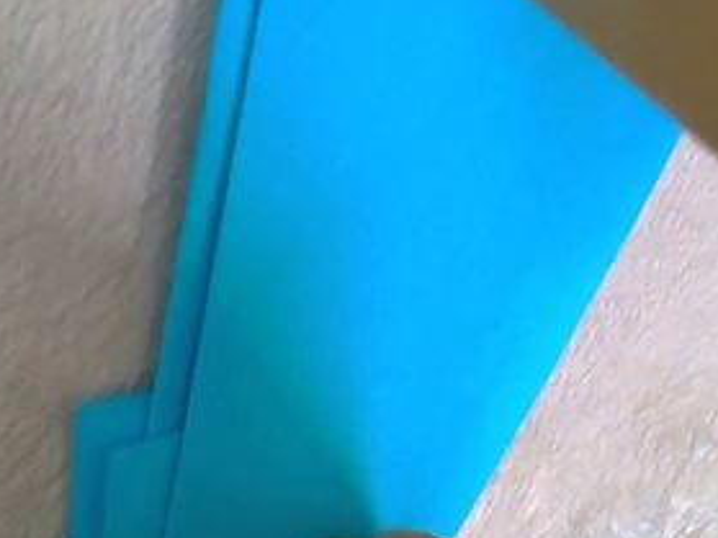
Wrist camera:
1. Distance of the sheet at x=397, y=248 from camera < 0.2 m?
Yes
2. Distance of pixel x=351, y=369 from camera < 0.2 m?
Yes
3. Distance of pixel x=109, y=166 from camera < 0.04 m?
No
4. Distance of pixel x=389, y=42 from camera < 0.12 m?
Yes
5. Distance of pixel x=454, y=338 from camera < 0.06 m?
No
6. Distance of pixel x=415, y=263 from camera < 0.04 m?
No
